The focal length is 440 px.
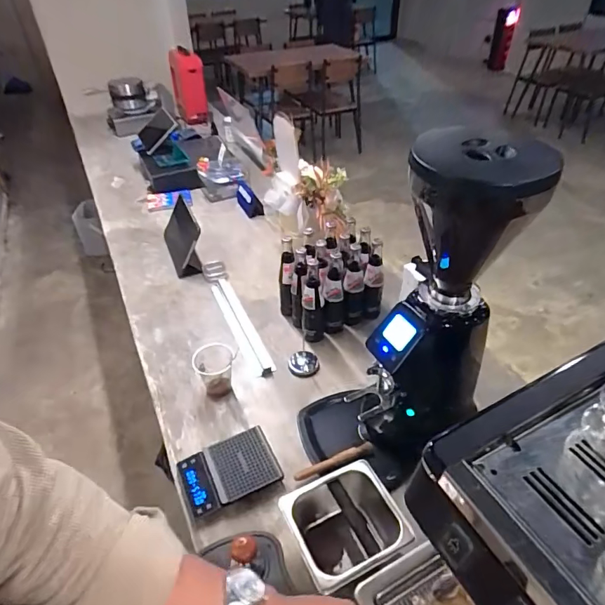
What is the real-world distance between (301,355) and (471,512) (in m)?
0.810

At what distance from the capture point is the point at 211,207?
5.881ft

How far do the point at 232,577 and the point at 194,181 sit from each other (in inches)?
67.30

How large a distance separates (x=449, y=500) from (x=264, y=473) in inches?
22.00

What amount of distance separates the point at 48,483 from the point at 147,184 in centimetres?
171.6

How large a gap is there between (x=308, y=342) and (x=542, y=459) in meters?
0.818

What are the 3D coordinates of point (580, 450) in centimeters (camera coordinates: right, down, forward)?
(23.2, 12.4, 37.3)

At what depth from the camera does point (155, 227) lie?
169.5cm

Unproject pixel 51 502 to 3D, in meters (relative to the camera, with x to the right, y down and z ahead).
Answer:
(-0.216, 0.172, 0.382)

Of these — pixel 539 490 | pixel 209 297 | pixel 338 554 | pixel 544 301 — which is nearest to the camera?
pixel 539 490

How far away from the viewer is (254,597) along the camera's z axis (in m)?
0.428

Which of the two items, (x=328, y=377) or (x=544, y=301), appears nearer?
(x=328, y=377)

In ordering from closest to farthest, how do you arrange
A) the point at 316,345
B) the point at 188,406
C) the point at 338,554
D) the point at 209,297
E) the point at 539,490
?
the point at 539,490 < the point at 338,554 < the point at 188,406 < the point at 316,345 < the point at 209,297

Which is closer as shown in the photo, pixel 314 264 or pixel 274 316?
pixel 314 264

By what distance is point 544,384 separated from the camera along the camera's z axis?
1.325 feet

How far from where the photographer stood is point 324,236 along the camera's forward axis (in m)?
1.168

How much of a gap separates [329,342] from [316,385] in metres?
0.156

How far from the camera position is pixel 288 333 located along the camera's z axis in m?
1.210

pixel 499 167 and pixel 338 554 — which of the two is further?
pixel 338 554

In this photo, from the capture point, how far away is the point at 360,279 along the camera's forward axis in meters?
1.148

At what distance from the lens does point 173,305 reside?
132.6cm

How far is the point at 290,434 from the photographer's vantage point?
960 millimetres

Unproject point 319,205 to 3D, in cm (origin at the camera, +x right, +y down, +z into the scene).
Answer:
(5.0, -28.1, 129.4)
